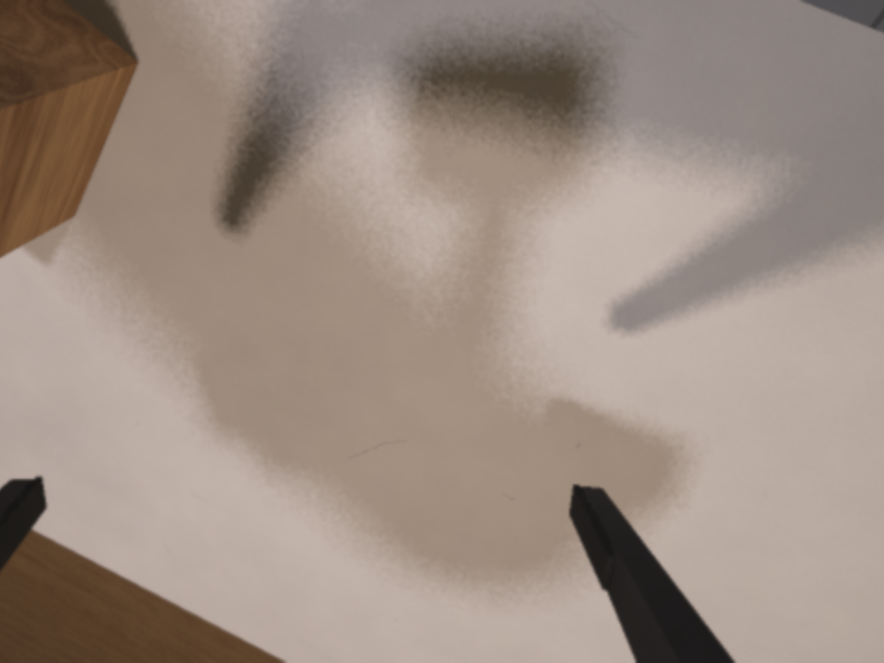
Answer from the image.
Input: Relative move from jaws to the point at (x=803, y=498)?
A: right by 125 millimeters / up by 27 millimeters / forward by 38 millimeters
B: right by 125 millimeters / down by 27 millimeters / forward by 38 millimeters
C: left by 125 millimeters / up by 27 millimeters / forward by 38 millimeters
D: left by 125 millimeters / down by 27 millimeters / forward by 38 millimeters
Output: B
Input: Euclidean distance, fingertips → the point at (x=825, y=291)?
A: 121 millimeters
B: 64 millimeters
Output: A
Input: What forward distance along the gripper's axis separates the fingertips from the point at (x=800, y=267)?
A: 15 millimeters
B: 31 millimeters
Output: B
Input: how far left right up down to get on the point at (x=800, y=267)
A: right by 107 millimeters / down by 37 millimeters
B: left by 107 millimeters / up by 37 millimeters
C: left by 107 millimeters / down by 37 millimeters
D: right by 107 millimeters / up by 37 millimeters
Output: D
